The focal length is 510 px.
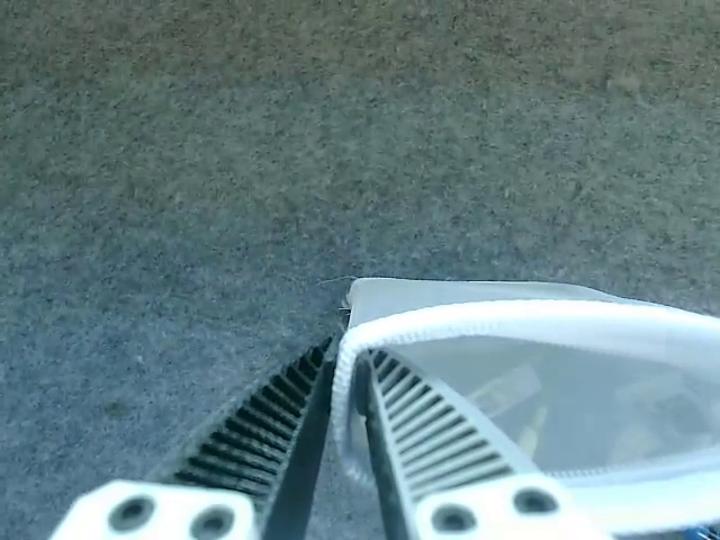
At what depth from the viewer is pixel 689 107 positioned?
0.344 meters

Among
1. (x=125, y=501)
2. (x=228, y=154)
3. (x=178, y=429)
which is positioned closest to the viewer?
(x=125, y=501)

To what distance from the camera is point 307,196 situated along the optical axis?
12.99 inches

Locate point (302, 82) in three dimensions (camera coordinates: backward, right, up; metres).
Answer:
(-0.360, -0.039, 0.131)

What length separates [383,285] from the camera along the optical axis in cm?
29.7

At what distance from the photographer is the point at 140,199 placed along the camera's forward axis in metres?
0.331

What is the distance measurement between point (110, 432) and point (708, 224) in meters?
0.374

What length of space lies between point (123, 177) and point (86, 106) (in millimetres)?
68

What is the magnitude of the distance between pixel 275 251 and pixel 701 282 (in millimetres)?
257

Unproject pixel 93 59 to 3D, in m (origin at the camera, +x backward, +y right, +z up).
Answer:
(-0.374, -0.193, 0.153)

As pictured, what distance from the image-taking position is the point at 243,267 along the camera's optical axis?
314 millimetres

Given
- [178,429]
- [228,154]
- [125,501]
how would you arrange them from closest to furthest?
[125,501], [178,429], [228,154]

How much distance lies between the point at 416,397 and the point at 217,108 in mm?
307

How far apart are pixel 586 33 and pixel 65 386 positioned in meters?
0.414

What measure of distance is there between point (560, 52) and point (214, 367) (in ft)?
1.037

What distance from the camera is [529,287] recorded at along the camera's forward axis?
0.305 meters

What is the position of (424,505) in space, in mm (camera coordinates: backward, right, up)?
(-74, 10, -34)

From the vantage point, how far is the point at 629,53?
1.181 feet

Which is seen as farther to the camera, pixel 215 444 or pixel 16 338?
pixel 16 338

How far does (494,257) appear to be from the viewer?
0.312 metres

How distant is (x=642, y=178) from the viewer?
327 mm

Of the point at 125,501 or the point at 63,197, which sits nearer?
the point at 125,501

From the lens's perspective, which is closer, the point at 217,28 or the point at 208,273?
the point at 208,273
